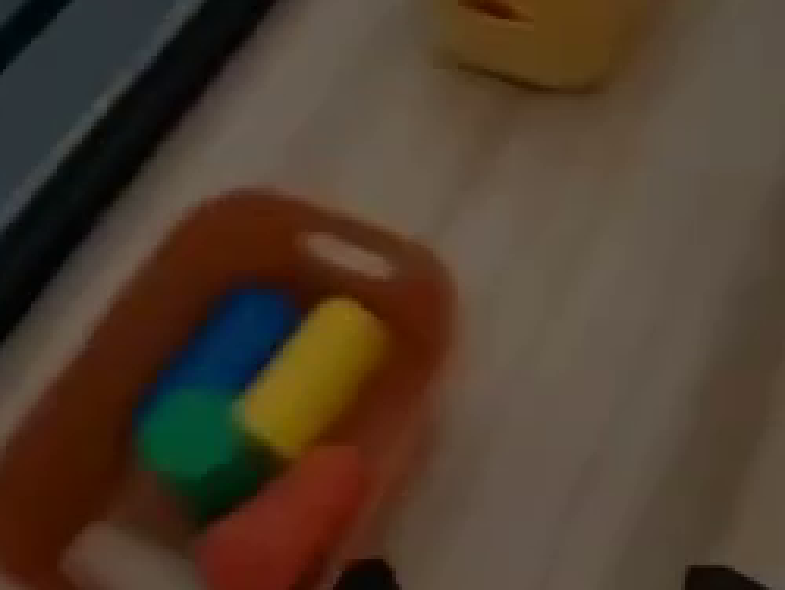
1. Give me a length estimate for the green block at <196, 450>. Use inches.
About 1.5 in.
2. Depth to the green block at <196, 450>, please. Use inches.
About 11.4 in.
3. Quick check: width of the green block at <196, 450> in inches?
About 1.0 in.
4. In this picture, how far from the camera is the blue block at <224, 356> in inches?
About 13.5 in.
